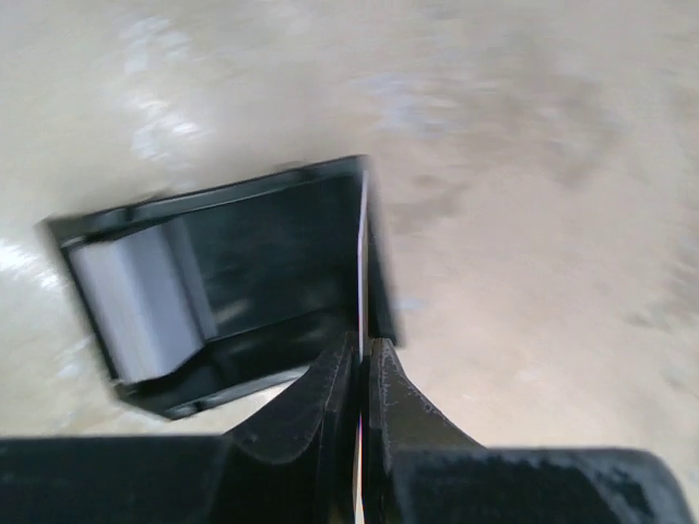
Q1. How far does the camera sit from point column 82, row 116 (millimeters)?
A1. I'd say 296 millimeters.

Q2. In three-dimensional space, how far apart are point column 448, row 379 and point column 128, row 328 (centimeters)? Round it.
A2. Around 26 centimeters, point to point.

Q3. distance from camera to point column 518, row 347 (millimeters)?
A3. The depth is 419 millimeters.

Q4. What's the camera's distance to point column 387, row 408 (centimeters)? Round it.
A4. Maybe 8 centimeters.

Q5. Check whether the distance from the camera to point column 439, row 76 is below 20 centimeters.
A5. no

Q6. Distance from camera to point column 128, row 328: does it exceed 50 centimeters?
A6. no

